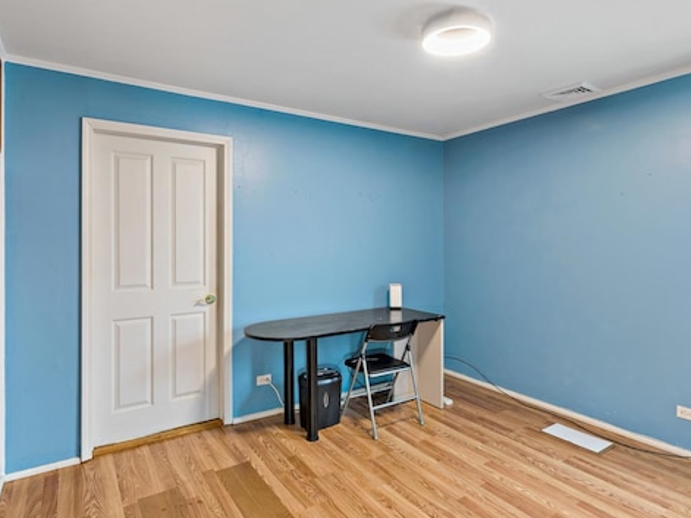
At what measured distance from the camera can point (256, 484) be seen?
247 cm

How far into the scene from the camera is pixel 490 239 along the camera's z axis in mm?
3935

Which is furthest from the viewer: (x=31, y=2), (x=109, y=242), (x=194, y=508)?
(x=109, y=242)

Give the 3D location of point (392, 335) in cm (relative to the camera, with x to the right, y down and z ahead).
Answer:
(33, 53, 313)

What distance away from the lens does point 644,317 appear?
2893 millimetres

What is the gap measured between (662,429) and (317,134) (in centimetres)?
313

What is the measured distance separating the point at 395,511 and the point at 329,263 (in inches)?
75.2

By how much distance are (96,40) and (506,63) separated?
7.34 feet

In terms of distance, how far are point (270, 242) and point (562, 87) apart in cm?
229

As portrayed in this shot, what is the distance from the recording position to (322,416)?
3123mm

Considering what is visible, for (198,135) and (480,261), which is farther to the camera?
(480,261)

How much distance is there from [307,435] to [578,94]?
9.74 ft

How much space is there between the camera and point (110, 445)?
2.86 m

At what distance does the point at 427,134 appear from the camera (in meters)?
4.22

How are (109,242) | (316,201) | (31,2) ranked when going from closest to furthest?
(31,2) → (109,242) → (316,201)

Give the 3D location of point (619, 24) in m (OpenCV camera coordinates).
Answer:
(1.31, -1.12, 2.06)

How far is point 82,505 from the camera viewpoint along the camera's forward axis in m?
2.29

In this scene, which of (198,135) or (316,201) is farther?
(316,201)

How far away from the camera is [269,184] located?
10.9ft

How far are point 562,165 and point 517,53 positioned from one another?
124 cm

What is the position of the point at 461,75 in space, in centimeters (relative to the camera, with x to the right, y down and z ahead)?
(73, -115, 274)

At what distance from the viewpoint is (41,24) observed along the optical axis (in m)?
2.06

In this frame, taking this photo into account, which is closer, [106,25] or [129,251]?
[106,25]
